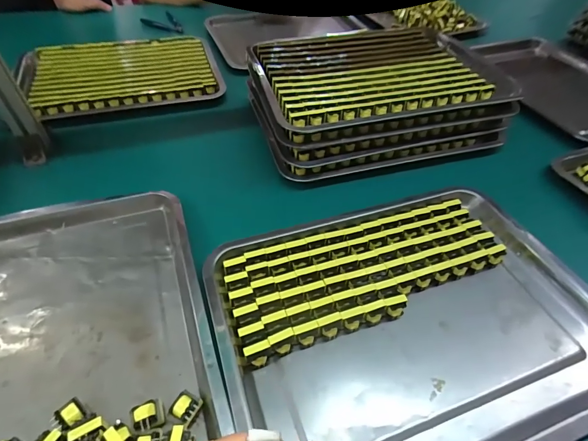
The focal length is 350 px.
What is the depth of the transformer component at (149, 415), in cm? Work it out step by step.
Edge pixels: (131, 418), (164, 411)
Real size ≈ 2.8 cm
Size in the image = √((164 - 131)² + (418 - 411)²) = 34 px
Distance = focal length · real size / size in the image = 350 · 2.8 / 34 = 28.8 cm
